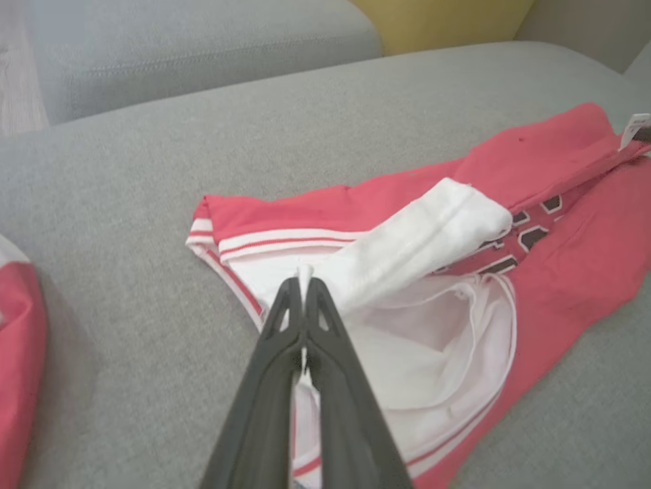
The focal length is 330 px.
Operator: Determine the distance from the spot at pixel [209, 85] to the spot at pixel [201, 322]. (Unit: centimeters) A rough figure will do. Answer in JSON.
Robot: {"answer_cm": 41}
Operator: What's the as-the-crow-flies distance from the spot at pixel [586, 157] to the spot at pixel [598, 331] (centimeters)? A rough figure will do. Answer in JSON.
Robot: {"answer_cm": 15}
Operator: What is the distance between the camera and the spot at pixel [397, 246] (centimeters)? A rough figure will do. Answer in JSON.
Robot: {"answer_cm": 16}
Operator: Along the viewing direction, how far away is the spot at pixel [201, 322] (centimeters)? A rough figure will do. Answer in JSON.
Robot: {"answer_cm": 18}
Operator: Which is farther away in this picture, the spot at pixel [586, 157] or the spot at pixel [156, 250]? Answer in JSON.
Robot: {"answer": "spot at pixel [586, 157]"}
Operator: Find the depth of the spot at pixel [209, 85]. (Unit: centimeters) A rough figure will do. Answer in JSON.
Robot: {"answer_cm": 48}
